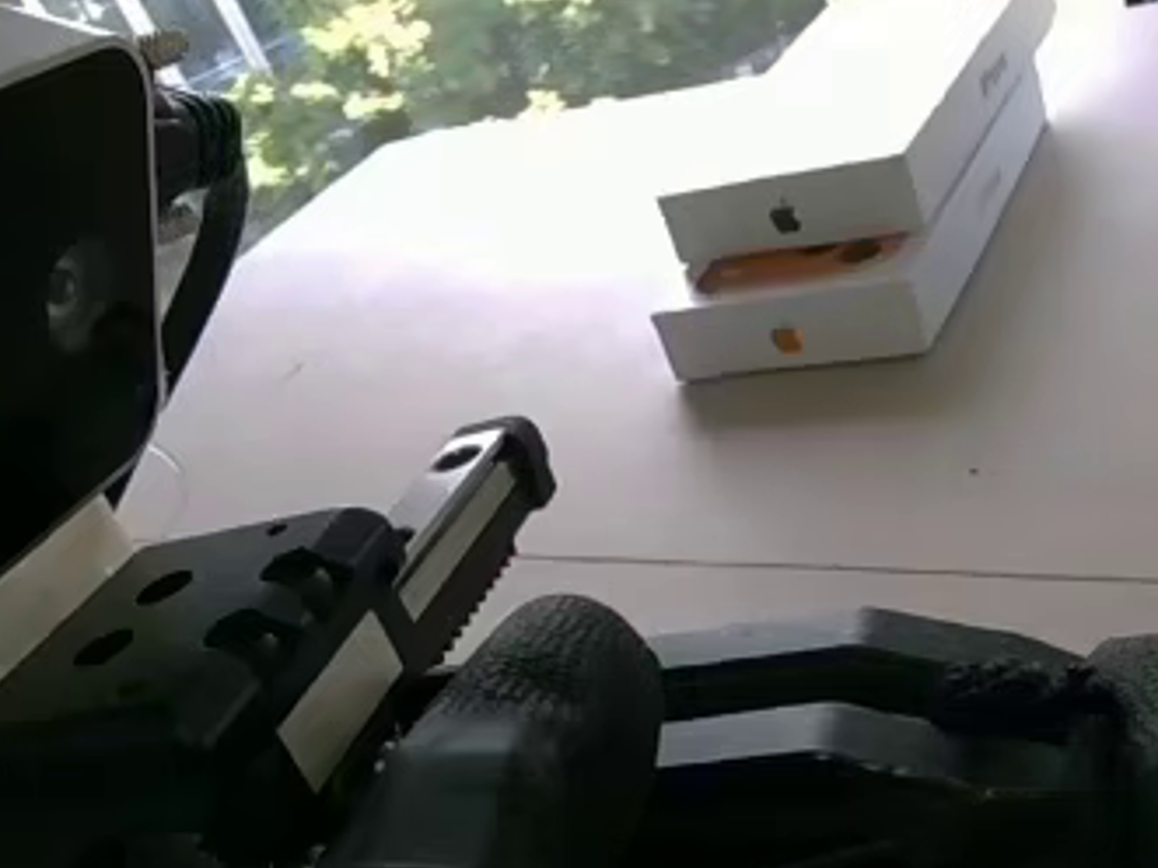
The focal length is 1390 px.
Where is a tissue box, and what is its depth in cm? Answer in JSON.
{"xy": [872, 295], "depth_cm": 40.4}
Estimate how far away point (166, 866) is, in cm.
11.3
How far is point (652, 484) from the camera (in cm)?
40.7
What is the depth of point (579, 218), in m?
0.620
